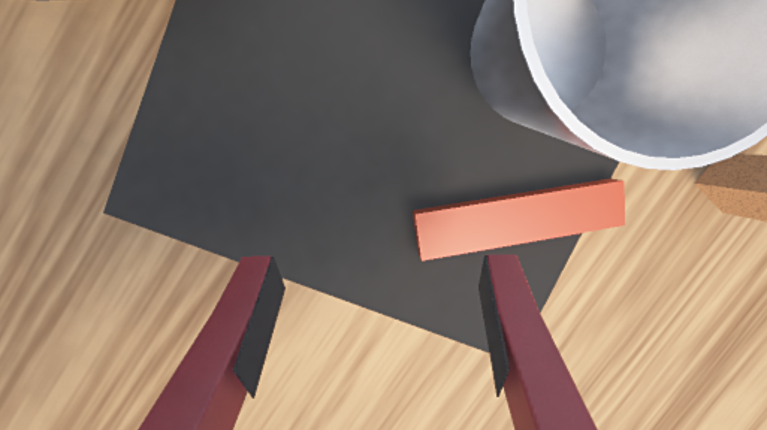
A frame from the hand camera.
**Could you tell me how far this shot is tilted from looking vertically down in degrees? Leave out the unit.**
12

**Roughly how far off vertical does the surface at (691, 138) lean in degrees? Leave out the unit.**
10

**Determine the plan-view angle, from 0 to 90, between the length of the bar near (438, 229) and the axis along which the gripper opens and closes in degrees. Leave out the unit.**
7

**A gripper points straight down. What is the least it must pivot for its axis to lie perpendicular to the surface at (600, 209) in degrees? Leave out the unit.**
0

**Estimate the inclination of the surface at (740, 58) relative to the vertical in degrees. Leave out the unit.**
10

